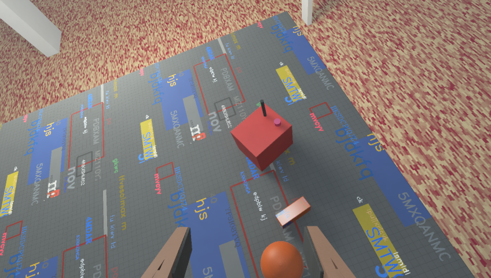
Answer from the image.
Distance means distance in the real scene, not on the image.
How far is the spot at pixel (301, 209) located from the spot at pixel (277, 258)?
9.1 centimeters
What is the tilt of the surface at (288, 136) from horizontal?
90°
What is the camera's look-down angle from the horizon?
60°
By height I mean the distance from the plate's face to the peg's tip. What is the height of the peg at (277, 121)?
0.9 centimeters
